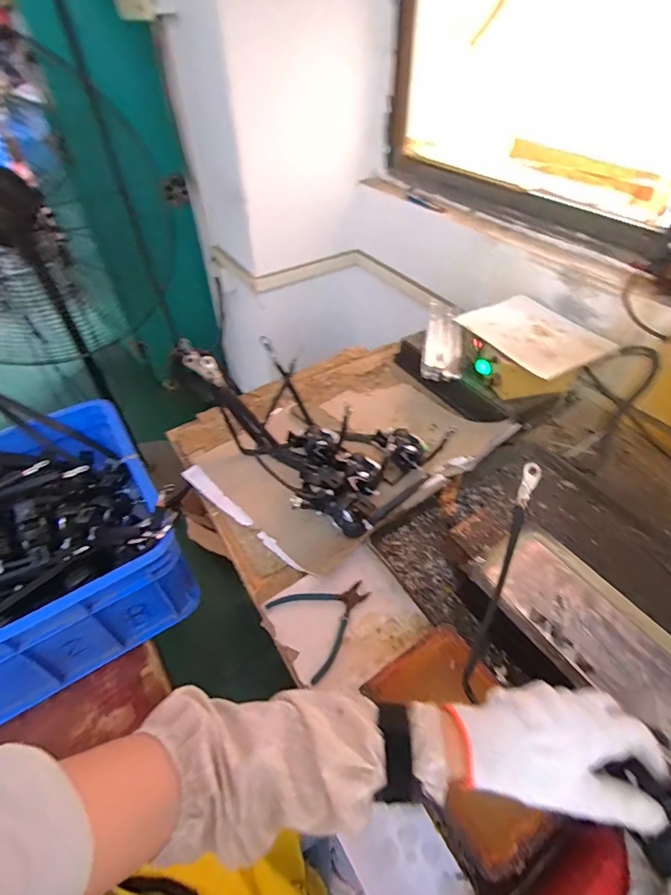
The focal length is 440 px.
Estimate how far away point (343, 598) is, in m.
0.631
